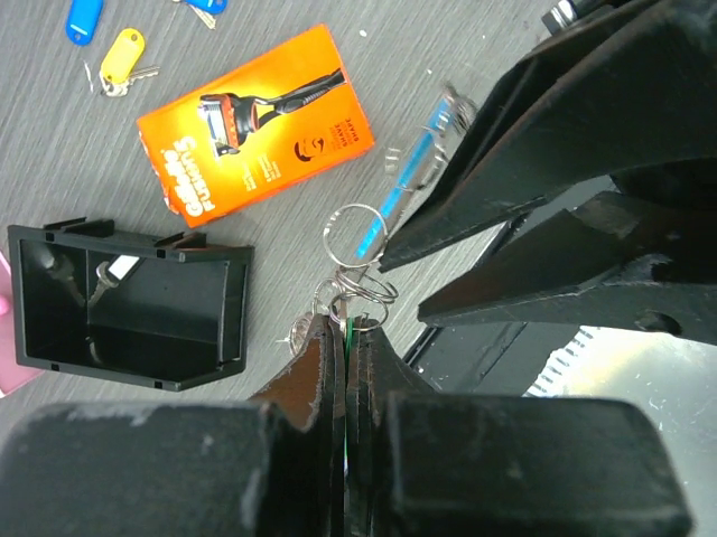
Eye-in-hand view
How far from the camera would you say the black bin at 165,330 is (cm)? A rough figure will do.
=> 43 cm
Edge to edge, how wide is the orange packet at 280,120 (cm)? A rough figure will do.
=> 10 cm
I'm curious how long the orange packet at 280,120 is. Use cm. A rough figure will do.
=> 18 cm
